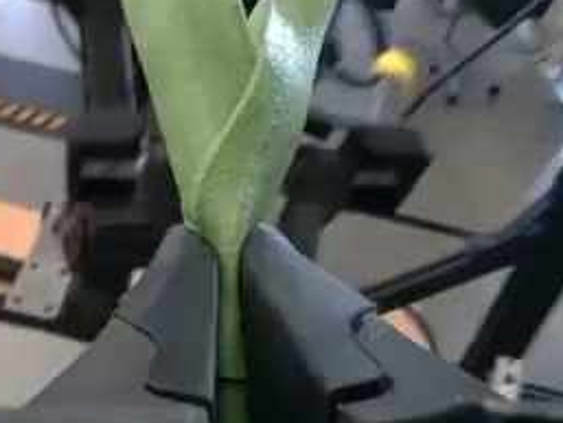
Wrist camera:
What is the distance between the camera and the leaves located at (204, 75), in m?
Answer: 0.097 m
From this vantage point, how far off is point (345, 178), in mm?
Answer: 370 mm
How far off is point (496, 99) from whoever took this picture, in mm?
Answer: 3942 mm
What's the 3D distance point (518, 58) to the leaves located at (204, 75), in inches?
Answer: 191.8 in
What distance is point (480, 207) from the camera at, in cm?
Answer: 292.8 cm
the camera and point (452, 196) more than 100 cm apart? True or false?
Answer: true
